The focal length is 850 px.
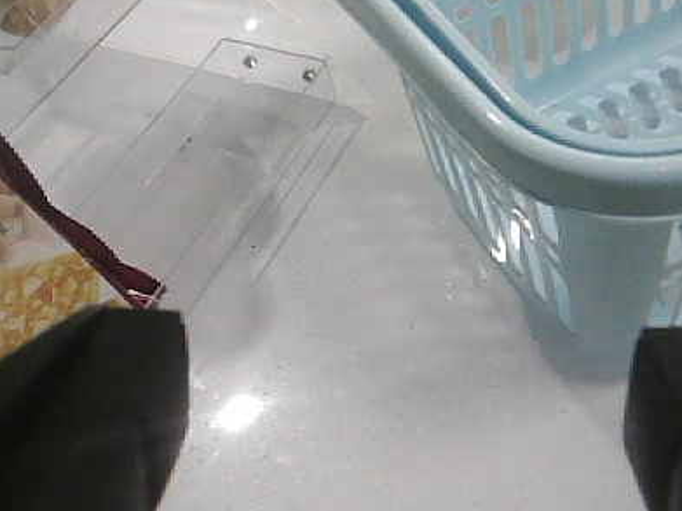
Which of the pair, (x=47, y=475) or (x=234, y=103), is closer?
(x=47, y=475)

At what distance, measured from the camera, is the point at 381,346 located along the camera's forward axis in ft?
1.40

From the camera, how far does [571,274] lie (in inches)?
12.65

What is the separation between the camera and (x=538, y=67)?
46.8 centimetres

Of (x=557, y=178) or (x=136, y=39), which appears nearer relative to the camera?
(x=557, y=178)

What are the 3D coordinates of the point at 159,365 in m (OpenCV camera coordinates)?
(-0.021, 0.013, 0.104)

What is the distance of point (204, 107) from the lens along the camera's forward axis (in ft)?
1.83

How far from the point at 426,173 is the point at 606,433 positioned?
0.584 ft

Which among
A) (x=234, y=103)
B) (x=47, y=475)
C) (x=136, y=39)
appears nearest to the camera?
(x=47, y=475)

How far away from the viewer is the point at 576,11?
44.9cm

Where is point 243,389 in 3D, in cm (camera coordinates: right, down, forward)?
(-4.7, 6.5, 43.1)

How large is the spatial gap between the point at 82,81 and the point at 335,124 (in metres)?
0.19

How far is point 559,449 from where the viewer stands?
0.38m

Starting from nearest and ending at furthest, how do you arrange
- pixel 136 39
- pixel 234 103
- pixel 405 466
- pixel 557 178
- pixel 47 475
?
pixel 47 475
pixel 557 178
pixel 405 466
pixel 234 103
pixel 136 39

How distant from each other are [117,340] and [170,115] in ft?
1.55

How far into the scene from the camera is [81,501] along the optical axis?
8.2 cm

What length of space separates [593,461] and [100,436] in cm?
32.0

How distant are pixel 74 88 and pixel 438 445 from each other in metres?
0.36

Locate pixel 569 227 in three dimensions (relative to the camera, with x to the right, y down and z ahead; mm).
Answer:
(79, -9, 290)

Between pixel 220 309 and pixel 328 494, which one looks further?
pixel 220 309

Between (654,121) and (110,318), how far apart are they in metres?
0.41

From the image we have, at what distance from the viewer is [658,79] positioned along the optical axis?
479mm

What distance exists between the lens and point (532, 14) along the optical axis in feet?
1.46
